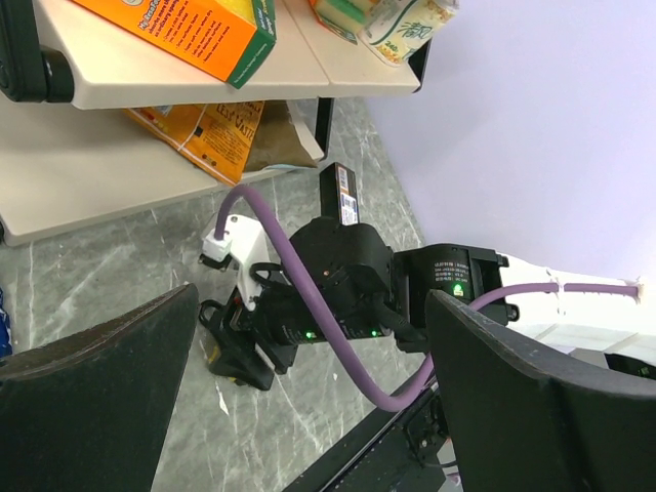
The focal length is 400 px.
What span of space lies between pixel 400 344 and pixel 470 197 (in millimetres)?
641

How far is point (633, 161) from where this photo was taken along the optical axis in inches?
26.93

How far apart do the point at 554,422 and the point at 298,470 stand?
47.1cm

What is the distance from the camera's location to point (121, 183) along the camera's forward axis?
1.368 feet

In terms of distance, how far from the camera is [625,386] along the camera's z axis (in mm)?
62

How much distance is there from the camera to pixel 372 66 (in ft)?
1.530

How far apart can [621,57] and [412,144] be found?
0.405 meters

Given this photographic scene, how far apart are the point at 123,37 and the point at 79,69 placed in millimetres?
40

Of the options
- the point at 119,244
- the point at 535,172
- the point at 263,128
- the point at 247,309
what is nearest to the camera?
the point at 247,309

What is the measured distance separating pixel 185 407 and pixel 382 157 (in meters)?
0.679

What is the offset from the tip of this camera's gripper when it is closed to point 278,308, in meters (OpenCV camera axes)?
(-0.037, 0.035, 0.206)

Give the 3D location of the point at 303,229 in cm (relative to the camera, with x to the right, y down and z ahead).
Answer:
(-1.7, -1.5, 30.3)

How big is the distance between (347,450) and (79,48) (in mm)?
520

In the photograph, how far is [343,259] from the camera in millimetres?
270

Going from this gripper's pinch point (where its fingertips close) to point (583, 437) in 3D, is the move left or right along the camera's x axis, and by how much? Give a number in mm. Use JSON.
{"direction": "right", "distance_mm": 43}

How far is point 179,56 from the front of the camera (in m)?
0.250

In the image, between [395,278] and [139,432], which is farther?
[395,278]

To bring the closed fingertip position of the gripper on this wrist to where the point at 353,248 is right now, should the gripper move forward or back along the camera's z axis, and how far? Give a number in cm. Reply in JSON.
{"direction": "forward", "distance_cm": 12.2}

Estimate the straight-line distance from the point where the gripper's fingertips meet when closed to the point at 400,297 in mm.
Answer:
175

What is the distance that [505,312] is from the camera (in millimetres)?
295

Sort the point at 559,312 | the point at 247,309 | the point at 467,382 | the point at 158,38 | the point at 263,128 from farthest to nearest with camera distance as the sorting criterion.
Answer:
1. the point at 263,128
2. the point at 247,309
3. the point at 559,312
4. the point at 158,38
5. the point at 467,382

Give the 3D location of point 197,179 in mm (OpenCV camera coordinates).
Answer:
(-157, -83, 486)

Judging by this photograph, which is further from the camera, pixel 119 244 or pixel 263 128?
pixel 263 128

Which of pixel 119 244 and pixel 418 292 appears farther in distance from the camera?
pixel 119 244

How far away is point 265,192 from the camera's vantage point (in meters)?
0.603

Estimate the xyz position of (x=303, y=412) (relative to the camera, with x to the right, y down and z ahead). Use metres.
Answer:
(-0.029, 0.206, 0.502)

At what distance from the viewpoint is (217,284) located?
0.485 meters
